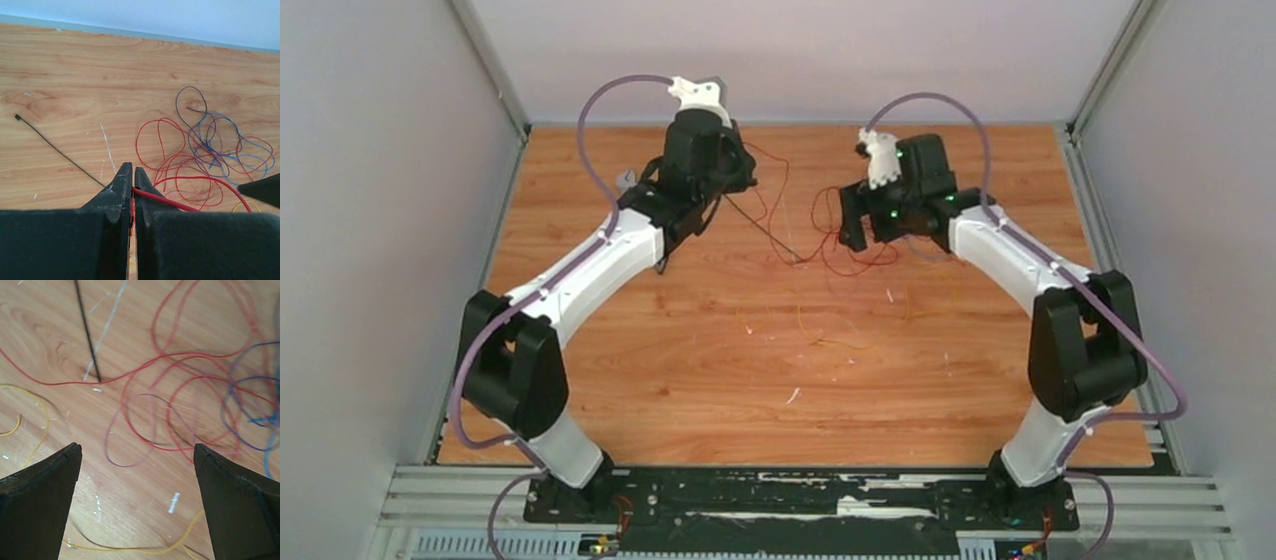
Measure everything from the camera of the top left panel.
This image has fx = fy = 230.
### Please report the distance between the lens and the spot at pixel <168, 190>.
403 mm

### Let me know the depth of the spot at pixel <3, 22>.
377 mm

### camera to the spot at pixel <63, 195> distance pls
338 mm

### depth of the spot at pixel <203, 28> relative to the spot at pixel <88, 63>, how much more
105 mm

